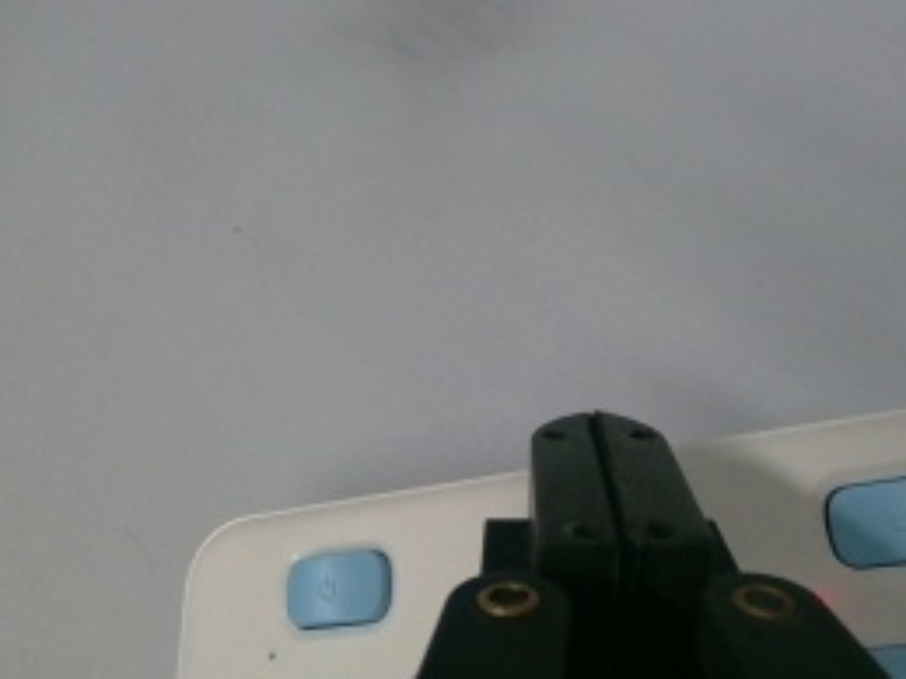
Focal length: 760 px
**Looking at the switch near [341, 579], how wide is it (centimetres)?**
1.1 cm

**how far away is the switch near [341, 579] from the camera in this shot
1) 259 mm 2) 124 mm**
2

